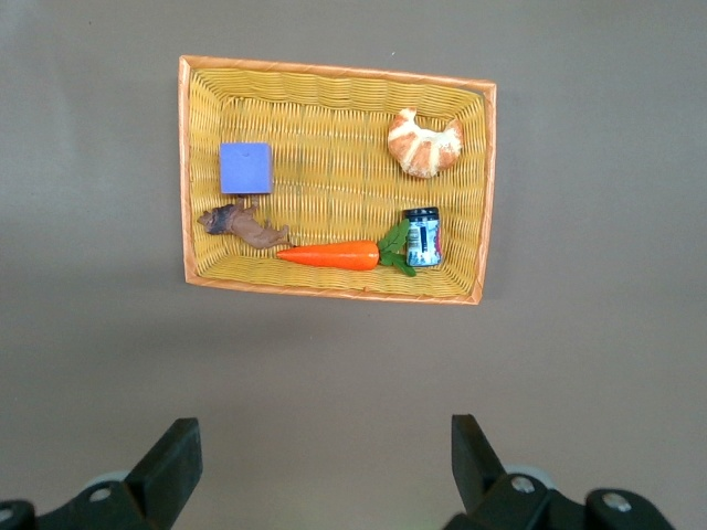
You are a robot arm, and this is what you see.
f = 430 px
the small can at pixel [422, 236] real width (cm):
4.3
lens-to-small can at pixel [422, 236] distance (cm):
57.1
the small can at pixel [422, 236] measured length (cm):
7.8
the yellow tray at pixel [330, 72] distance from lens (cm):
51.6
